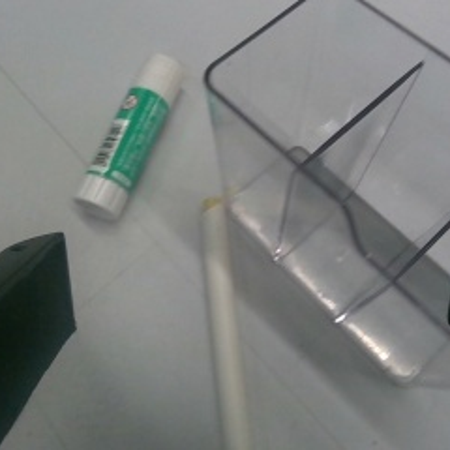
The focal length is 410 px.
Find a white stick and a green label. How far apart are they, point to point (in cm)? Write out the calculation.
White stick: pixel (233, 404), depth ≈ 17.8 cm
Green label: pixel (119, 160), depth ≈ 20.9 cm
Gap across the image ≈ 12.5 cm
Depth gap = 20.9 - 17.8 = 3.1 cm
Distance = sqrt(gap across the image^2 + depth gap^2) = sqrt(12.5^2 + 3.1^2) = 12.9 cm
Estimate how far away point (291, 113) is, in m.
0.242
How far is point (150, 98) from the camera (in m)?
0.222
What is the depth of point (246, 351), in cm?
19.5
